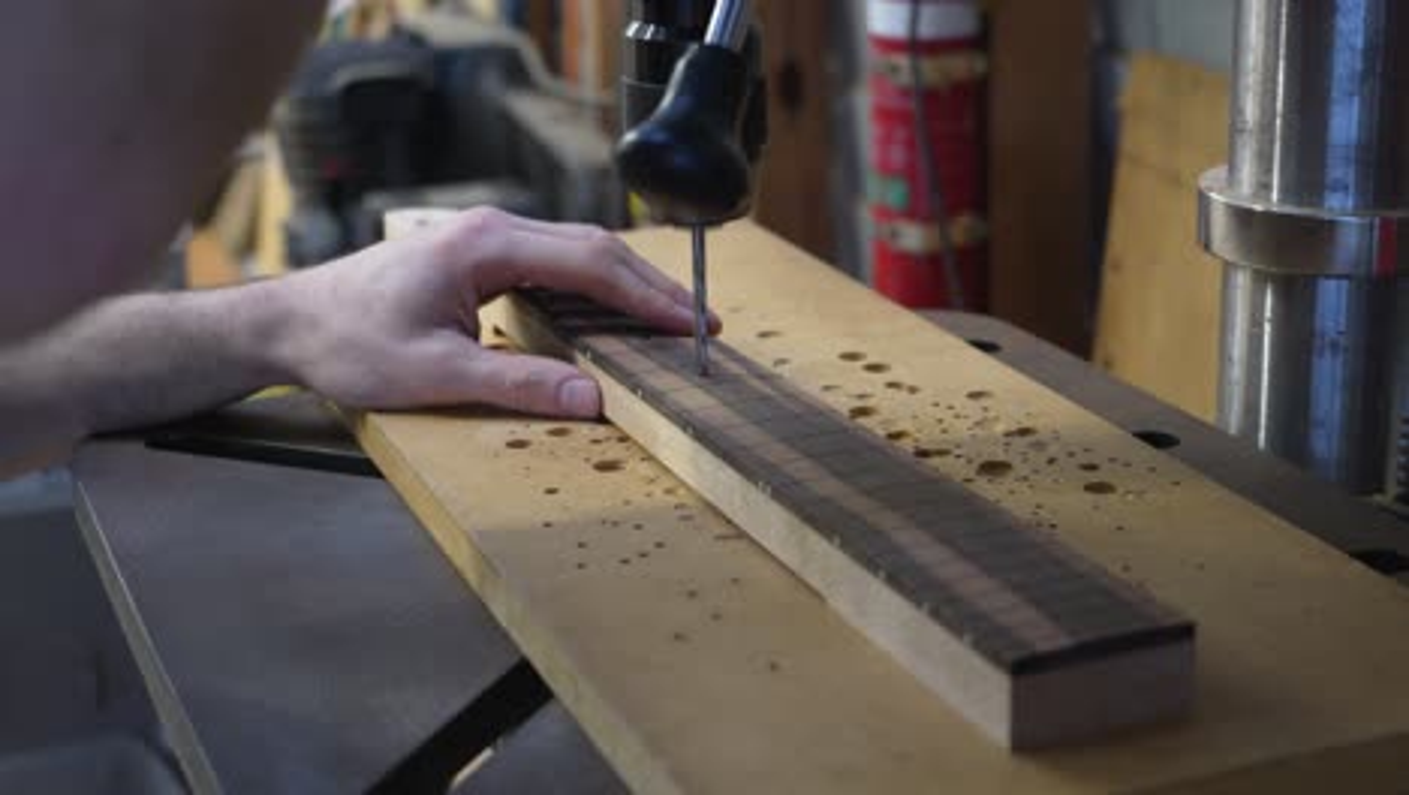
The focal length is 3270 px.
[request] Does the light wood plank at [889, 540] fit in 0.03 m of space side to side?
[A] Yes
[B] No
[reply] B
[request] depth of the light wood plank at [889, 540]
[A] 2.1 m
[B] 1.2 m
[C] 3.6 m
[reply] B
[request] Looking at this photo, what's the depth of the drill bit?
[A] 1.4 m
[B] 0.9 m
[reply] A
